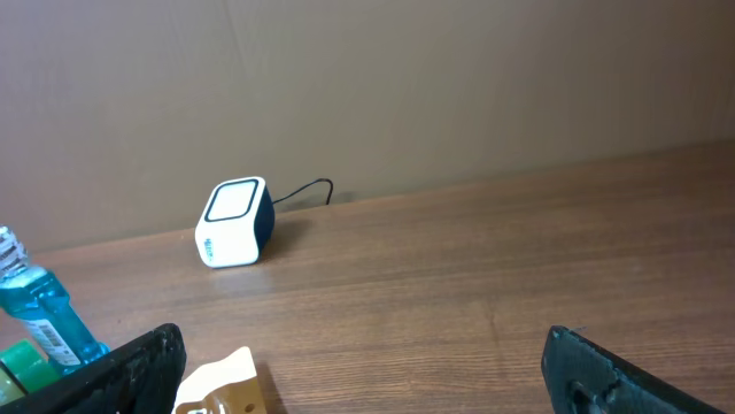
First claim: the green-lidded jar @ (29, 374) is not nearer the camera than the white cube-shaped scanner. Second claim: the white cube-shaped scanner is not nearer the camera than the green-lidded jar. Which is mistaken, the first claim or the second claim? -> the first claim
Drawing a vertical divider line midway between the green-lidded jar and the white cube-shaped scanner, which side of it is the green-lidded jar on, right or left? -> left
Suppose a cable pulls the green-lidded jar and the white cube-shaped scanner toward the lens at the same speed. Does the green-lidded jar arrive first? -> yes
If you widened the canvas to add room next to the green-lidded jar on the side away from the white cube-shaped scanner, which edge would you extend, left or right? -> left
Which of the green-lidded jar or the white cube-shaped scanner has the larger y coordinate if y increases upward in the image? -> the white cube-shaped scanner
